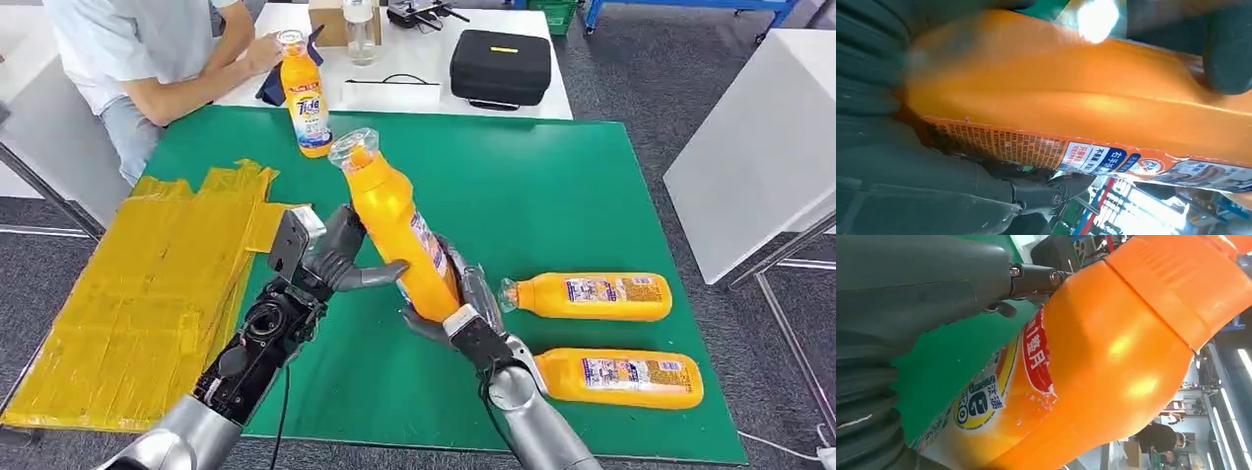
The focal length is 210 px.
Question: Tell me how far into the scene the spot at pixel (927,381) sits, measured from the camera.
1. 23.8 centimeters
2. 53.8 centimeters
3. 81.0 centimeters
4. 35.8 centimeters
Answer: 4.

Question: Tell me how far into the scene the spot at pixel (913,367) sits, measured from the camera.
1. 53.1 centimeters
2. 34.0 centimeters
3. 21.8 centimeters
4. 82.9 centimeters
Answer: 2.

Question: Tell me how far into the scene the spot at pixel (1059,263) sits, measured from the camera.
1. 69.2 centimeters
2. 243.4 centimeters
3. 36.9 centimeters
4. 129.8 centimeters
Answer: 1.

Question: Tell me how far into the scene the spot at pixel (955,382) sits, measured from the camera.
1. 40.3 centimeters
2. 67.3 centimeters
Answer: 1.

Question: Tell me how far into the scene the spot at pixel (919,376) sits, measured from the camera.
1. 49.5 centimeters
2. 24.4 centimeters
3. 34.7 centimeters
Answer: 3.

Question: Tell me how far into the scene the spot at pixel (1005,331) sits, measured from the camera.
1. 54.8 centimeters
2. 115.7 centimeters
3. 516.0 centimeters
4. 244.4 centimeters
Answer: 1.

